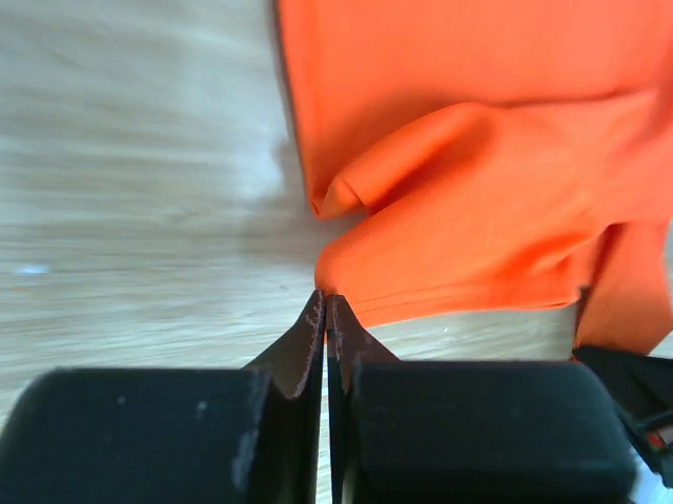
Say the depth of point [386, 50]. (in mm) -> 172
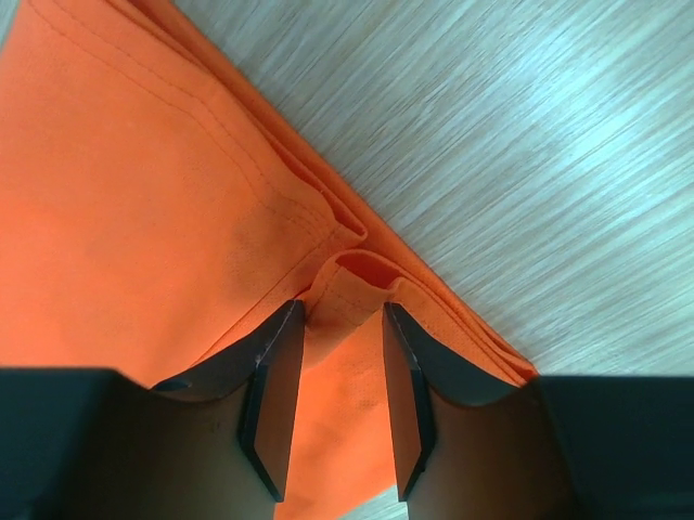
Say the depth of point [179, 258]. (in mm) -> 163
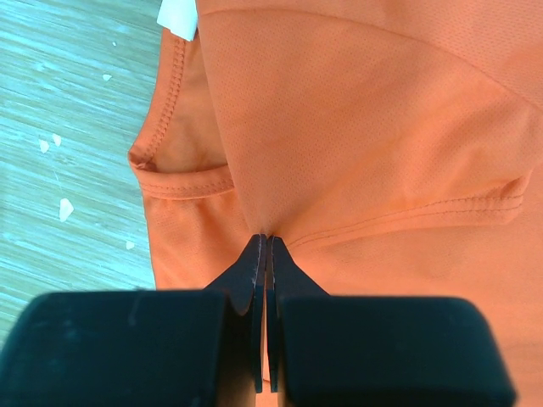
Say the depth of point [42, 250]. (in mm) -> 225
